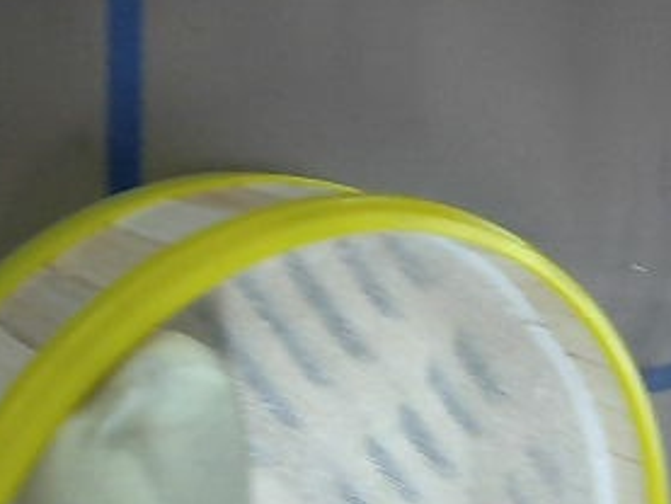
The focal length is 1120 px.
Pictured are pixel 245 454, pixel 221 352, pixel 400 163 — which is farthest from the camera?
pixel 400 163

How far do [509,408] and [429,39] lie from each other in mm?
110

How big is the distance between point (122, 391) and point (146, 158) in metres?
0.090

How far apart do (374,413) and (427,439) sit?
0.060 ft

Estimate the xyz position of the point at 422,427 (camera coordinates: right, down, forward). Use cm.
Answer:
(2.2, 4.5, 29.4)

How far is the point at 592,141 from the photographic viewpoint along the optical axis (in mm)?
377

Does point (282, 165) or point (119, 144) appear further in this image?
point (282, 165)

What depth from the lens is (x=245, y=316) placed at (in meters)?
0.262

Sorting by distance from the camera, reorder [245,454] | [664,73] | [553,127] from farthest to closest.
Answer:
[664,73] → [553,127] → [245,454]

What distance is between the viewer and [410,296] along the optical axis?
27.9 centimetres

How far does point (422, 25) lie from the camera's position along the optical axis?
32.9 centimetres

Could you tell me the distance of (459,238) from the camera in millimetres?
250

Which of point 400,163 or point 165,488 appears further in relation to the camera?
point 400,163

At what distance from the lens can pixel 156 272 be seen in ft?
0.704

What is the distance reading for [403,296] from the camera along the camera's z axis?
0.279 metres

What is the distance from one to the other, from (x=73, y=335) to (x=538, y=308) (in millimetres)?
123

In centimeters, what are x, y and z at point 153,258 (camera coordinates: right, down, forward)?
(-3.6, 0.1, 22.0)

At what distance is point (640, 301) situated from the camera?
40.4cm

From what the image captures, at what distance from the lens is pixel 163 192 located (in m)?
0.268

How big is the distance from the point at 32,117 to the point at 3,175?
16 mm

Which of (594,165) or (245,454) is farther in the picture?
(594,165)

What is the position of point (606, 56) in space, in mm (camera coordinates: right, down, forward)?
(89, -64, 374)

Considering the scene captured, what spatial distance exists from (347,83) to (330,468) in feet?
0.353
